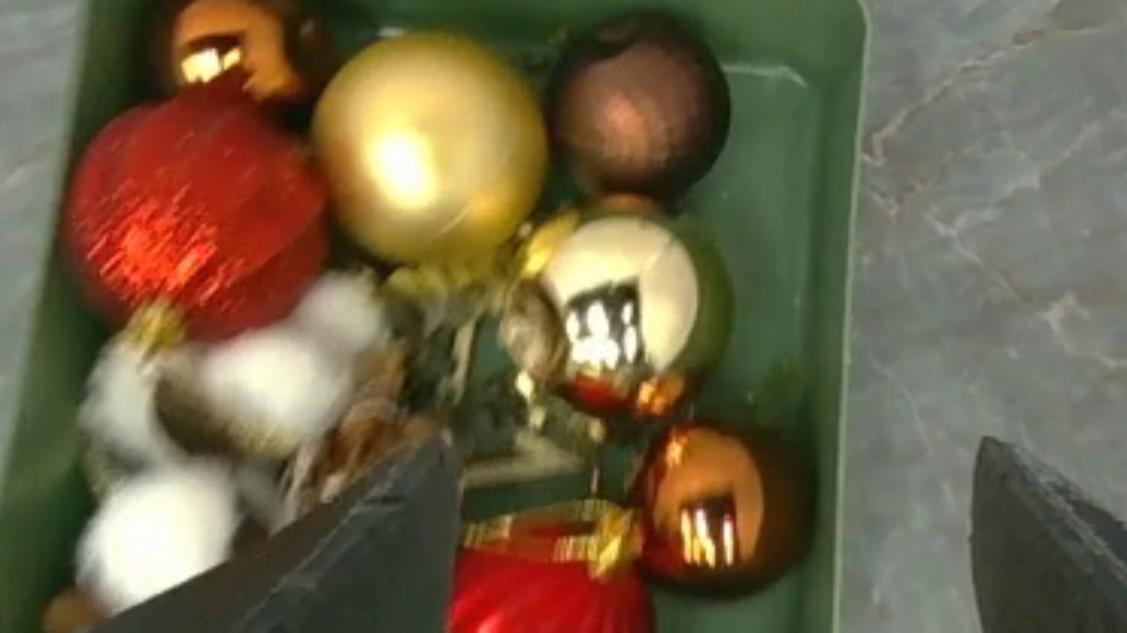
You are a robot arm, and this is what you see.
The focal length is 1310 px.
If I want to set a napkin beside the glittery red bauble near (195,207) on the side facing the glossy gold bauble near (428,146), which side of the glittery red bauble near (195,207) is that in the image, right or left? right
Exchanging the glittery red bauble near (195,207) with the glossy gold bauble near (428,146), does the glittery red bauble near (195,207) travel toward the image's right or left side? right
